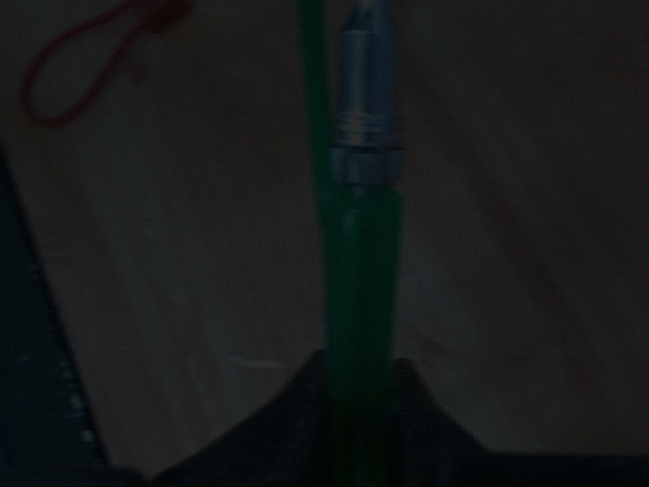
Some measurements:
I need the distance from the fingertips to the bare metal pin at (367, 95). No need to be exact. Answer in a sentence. The straight-line distance between the gripper tips and the bare metal pin at (367, 95) is 7 cm.
